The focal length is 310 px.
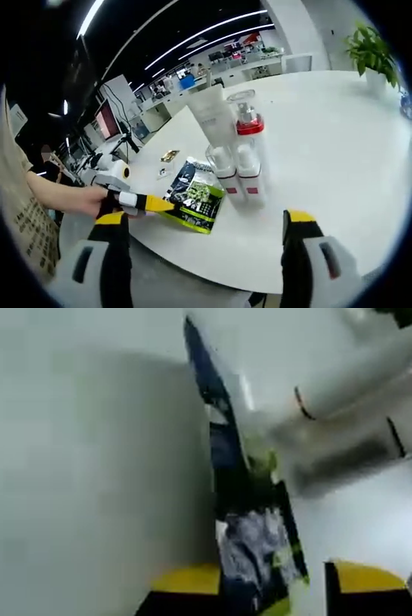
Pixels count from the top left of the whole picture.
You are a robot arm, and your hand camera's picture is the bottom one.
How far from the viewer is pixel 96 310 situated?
0.481 feet

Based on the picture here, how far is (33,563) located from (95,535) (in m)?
0.028

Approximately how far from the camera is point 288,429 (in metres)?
0.215

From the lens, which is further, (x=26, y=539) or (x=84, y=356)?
(x=84, y=356)

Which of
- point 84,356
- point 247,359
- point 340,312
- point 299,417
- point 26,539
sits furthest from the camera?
point 340,312

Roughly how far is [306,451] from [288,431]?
0.020 meters

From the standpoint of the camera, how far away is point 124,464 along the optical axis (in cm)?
13.2

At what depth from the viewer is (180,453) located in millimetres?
157

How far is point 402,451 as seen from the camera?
16.9 cm

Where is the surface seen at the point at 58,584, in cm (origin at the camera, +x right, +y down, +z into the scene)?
(-5.3, 4.3, 9.5)

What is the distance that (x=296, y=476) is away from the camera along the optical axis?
0.724 ft

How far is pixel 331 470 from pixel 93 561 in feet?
0.533

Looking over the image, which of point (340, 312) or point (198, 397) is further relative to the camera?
point (340, 312)

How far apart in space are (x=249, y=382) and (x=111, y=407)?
0.407 feet

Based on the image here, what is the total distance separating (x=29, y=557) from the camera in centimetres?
9.1

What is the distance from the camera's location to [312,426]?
0.682 ft

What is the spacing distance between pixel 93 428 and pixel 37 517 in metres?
0.046

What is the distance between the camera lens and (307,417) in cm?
20.4

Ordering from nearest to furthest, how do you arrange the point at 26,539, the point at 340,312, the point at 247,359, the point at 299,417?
the point at 26,539 < the point at 299,417 < the point at 247,359 < the point at 340,312

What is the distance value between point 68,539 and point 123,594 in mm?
29

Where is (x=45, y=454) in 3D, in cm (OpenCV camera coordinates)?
(-6.2, -0.1, 10.8)

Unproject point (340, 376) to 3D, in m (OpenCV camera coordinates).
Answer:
(0.084, -0.054, 0.180)

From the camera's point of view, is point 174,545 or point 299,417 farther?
point 299,417
